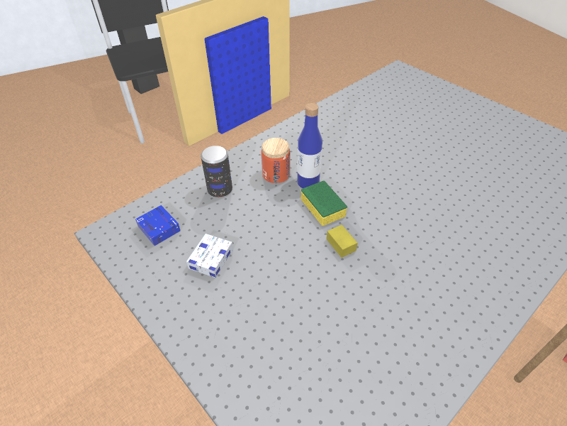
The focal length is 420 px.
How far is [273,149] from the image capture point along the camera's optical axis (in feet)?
3.44

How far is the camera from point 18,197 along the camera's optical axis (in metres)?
2.33

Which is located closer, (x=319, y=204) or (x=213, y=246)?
(x=213, y=246)

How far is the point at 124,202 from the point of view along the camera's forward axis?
229.3 centimetres

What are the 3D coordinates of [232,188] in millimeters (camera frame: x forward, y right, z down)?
(1089, -134, -64)

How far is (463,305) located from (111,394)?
4.456 feet

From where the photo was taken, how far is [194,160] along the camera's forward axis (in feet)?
8.31

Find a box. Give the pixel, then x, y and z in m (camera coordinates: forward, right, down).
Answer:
(210, 255), at (0.914, -0.161, 0.094)

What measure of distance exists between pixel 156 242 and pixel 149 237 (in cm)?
2.1

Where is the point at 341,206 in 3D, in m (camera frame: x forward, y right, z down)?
(1.002, 0.141, -0.016)

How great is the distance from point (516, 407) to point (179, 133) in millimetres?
2304

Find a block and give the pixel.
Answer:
[341, 241]

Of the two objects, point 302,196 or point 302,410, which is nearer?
point 302,410

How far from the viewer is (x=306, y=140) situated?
989mm

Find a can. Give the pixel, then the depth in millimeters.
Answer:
(217, 171), 1009 millimeters

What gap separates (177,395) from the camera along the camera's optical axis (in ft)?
5.20

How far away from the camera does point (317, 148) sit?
100.1 centimetres

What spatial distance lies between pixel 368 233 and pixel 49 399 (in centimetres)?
140.0

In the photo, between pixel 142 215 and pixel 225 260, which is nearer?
pixel 225 260

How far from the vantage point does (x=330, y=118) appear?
131.5cm
